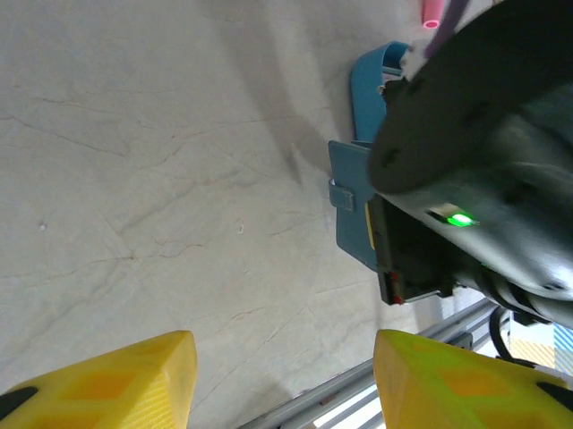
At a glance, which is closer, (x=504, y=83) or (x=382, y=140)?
(x=504, y=83)

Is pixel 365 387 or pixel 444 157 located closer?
pixel 444 157

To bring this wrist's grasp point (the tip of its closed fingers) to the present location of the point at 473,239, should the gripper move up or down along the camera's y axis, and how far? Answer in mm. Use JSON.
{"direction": "up", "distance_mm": 29}

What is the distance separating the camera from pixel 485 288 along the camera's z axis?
0.157 meters

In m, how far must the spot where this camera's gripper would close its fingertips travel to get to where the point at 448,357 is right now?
0.040

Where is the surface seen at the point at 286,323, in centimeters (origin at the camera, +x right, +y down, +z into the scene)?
(0.5, 9.9, 32.3)

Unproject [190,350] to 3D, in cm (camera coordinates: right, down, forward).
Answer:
(-2.3, 3.4, 8.7)

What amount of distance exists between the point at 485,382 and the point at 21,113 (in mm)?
239

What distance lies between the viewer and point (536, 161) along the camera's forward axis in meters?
0.069

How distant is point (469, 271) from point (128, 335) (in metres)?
0.208

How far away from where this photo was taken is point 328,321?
1.180ft

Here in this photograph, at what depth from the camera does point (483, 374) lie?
6.8cm

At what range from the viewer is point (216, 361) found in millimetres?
274

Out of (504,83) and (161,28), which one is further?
(161,28)

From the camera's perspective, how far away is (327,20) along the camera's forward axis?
35.5 centimetres

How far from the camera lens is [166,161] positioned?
24.7cm

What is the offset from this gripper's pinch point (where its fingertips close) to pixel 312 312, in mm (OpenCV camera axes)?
(30, 60, 252)

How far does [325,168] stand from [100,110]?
209 mm

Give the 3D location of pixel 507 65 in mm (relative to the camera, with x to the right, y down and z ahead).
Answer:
(47, -31, 72)

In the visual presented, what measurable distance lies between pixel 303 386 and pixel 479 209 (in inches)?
12.13

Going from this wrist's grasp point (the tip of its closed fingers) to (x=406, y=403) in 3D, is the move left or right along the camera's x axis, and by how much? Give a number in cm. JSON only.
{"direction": "right", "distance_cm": 2.5}

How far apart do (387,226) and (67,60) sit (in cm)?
20.8

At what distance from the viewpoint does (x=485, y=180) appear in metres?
0.073

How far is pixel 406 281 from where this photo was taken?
18.9cm

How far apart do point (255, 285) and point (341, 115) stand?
0.655 ft

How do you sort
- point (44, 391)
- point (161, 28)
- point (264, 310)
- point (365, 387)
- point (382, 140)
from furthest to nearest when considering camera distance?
point (365, 387), point (264, 310), point (161, 28), point (382, 140), point (44, 391)

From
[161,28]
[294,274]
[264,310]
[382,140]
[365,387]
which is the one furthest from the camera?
[365,387]
